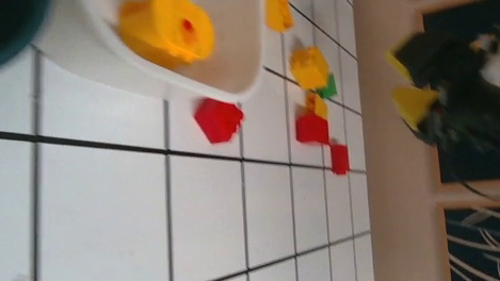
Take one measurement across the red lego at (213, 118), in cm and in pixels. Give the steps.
Actual span ≈ 3.6 cm
Opposite edges: (197, 110), (236, 131)
Span in pixels = √((236 − 197)² + (131 − 110)²) = 44 px
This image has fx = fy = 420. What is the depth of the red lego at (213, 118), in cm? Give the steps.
Depth = focal length × actual span ÷ span in pixels = 420 × 3.6 ÷ 44 = 34.4 cm
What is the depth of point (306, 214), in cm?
49.5
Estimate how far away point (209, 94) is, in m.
0.244
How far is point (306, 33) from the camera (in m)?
0.557
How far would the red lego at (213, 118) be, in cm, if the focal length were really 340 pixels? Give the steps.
Depth = focal length × actual span ÷ span in pixels = 340 × 3.6 ÷ 44 = 27.8 cm
